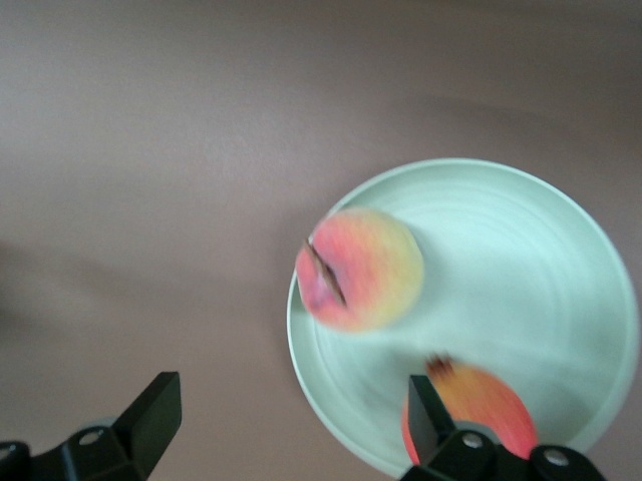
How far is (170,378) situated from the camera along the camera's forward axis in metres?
0.141

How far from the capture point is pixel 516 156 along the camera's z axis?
27.5 cm

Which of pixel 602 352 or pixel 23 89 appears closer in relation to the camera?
pixel 602 352

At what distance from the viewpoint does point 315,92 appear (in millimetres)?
296

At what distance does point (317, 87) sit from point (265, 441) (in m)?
0.291

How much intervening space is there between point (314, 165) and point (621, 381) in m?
0.256

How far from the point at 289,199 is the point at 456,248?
132 mm

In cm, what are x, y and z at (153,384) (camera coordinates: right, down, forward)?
(-6.0, 5.0, 13.6)

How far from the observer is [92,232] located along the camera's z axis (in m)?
0.338

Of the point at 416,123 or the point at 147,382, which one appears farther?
the point at 147,382

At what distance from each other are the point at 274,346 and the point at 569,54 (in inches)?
11.97

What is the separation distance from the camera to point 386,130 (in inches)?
11.37

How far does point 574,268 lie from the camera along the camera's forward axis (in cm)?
26.6

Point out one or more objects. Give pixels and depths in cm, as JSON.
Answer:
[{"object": "green plate", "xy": [522, 260], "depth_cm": 27.7}, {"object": "pomegranate", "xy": [471, 406], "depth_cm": 23.3}]

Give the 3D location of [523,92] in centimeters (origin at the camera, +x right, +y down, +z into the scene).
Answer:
(14.0, -10.5, 27.1)

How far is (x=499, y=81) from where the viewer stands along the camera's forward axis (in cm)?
27.3

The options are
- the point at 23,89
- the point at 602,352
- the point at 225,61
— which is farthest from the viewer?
the point at 23,89

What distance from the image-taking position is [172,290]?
32.9 cm
